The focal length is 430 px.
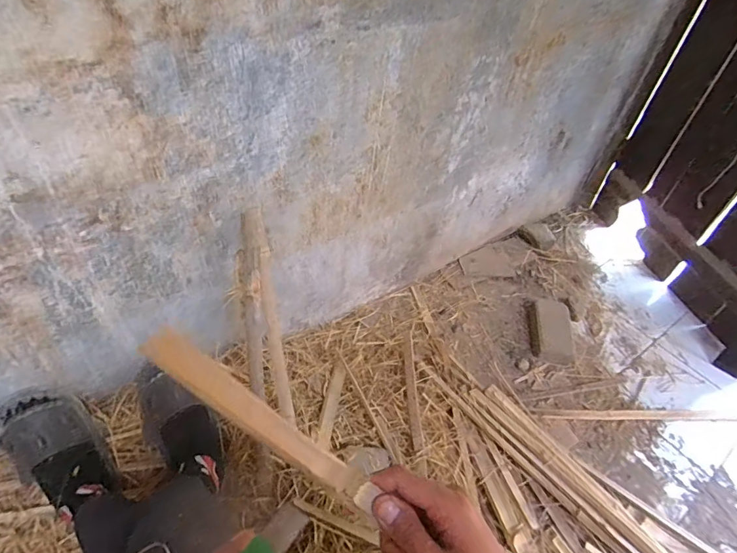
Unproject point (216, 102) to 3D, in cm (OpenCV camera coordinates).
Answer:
(-24.2, -27.8, 68.3)

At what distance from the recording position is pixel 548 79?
3.786 feet

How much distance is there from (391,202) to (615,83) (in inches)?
34.44

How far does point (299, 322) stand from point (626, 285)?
3.833ft

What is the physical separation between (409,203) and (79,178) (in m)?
0.735

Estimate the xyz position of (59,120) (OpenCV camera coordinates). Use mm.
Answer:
(-416, -210, 575)

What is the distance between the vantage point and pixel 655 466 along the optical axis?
106.6 centimetres

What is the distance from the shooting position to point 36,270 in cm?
67.6

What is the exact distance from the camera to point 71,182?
0.630 meters

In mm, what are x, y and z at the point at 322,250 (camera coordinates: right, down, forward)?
(-113, -62, 1053)

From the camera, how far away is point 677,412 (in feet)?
3.812

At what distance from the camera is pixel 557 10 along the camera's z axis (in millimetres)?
1007

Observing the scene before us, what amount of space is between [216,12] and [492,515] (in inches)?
41.65

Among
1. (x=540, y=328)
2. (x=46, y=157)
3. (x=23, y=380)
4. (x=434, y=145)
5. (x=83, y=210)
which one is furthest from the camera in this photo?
(x=540, y=328)

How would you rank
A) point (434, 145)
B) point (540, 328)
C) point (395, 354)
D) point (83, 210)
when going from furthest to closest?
point (540, 328)
point (395, 354)
point (434, 145)
point (83, 210)

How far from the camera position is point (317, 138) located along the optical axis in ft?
2.771

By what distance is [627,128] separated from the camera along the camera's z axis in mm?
1667

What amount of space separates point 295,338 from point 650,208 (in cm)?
138.7

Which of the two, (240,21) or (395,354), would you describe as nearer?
(240,21)

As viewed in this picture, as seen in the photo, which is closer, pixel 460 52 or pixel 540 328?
pixel 460 52

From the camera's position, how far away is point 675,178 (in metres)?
1.489

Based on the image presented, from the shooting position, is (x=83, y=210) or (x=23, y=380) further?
(x=23, y=380)

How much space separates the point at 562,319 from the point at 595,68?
744mm
